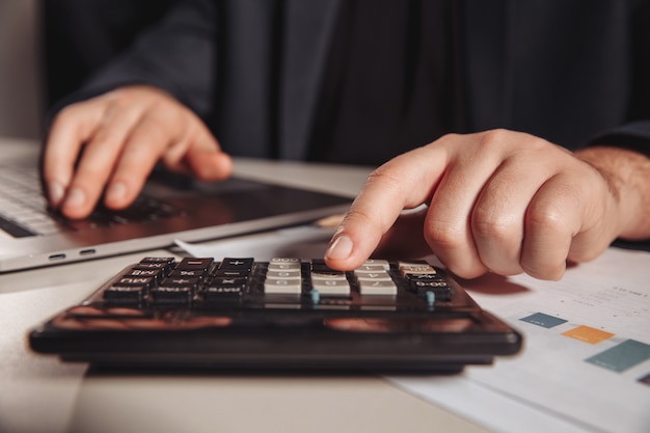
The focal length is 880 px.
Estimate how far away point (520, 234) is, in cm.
33.4
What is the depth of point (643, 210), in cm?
41.9
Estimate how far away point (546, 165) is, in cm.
34.7
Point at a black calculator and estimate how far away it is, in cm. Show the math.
Pixel: (278, 319)
Edge pixels: (33, 331), (519, 335)
Size in pixels = √((519 − 33)² + (335 − 331)²) = 486 px
Actual size ≈ 15.5 cm
Distance from the camera = focal length × actual size ÷ size in pixels = 880 × 15.5 ÷ 486 = 28.1 cm
